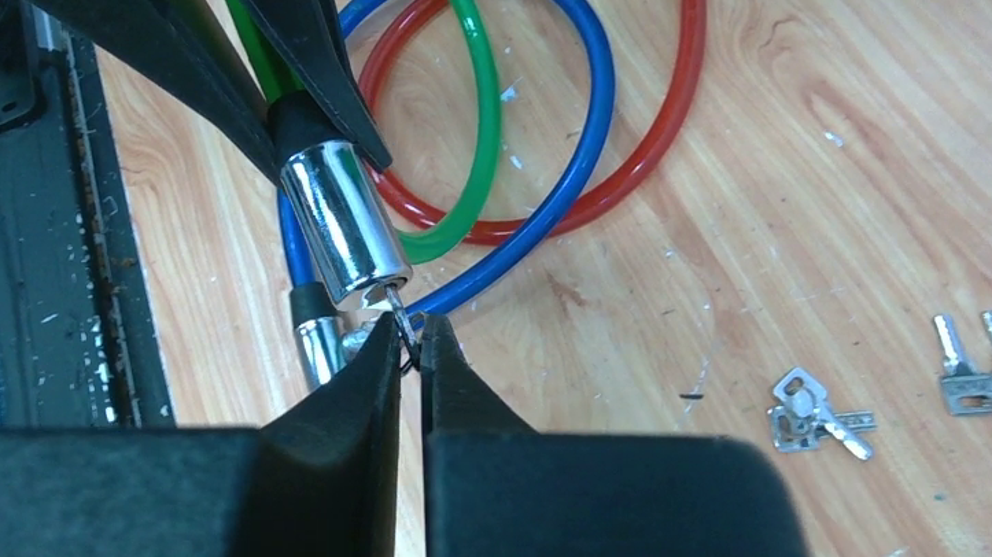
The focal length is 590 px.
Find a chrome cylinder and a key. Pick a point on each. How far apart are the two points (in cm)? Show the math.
Chrome cylinder: at (356, 249), depth ≈ 14.1 cm
Key: at (970, 395), depth ≈ 23.4 cm
Difference across the image ≈ 24.0 cm
Depth difference = 23.4 - 14.1 = 9.3 cm
Total distance = sqrt(difference across the image^2 + depth difference^2) = sqrt(24.0^2 + 9.3^2) = 25.7 cm
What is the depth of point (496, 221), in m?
0.298
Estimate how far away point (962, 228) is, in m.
0.258
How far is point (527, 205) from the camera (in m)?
0.298
